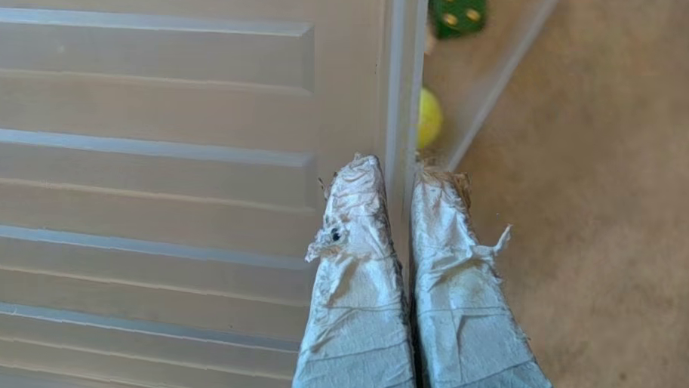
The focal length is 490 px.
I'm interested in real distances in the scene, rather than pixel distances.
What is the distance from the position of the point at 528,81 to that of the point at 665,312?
1.054 feet

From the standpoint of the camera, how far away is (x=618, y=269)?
551mm

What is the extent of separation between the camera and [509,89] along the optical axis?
1.717ft

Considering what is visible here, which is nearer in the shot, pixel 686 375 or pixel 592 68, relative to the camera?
pixel 592 68

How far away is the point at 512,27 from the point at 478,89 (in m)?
0.075

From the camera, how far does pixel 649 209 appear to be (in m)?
0.539

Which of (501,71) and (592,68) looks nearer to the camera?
(501,71)

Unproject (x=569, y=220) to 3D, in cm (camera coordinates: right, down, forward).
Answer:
(25.6, 3.0, 54.3)

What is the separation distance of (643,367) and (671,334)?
0.052m

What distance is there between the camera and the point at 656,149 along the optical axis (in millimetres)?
529

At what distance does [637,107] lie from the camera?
0.523 m

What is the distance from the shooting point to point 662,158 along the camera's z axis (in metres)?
0.530

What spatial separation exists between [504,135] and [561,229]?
5.00 inches

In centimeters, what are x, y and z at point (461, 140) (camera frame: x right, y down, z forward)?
(11.1, -5.1, 45.9)

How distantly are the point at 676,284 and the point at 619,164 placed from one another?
0.533 feet

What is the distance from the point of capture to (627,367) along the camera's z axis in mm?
571

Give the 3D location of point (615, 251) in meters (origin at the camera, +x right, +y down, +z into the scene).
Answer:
(0.313, 0.067, 0.547)

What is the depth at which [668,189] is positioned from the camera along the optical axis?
1.756 feet

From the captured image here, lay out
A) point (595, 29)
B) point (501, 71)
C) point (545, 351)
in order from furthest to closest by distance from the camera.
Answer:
1. point (545, 351)
2. point (595, 29)
3. point (501, 71)

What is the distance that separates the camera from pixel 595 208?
54.1 centimetres

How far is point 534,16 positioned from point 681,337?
42.5 centimetres

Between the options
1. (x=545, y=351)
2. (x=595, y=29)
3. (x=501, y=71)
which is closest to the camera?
(x=501, y=71)
